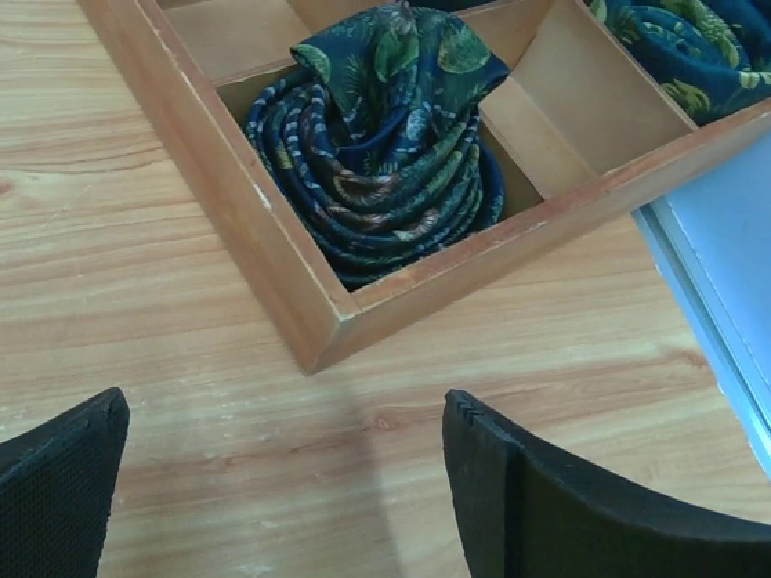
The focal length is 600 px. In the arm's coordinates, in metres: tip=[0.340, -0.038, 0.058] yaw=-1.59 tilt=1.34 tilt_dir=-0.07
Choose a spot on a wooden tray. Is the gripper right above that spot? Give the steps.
Wooden tray: at (597, 144)
Going straight down, the gripper lands at: (261, 454)
Offset right in the image ≈ 0.141 m
Offset up in the image ≈ 0.141 m
Image right, in the arm's axes = (cos(yaw), sin(yaw)) = (cos(-1.59), sin(-1.59)) = (-0.019, -1.000)
Image up, in the arm's axes = (-sin(yaw), cos(yaw)) = (1.000, -0.019)
Move = offset right * image right + offset up * image up = 0.141 * (-0.019, -1.000) + 0.141 * (1.000, -0.019) = (0.138, -0.144) m
Goal = tip + move = (0.340, -0.038) + (0.138, -0.144) = (0.478, -0.182) m
Distance to move = sqrt(0.138^2 + (-0.144)^2) = 0.199 m
Lined up (within 0.02 m)? 0.199 >= 0.02, so no
